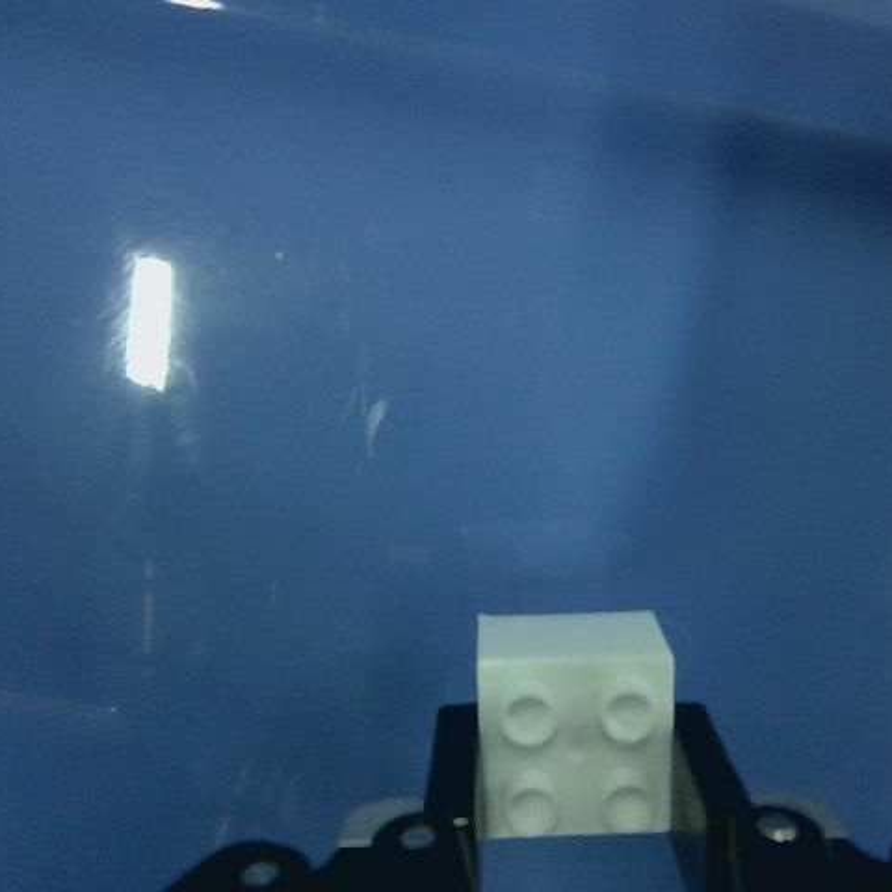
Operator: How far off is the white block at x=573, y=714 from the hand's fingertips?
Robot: 26 millimeters
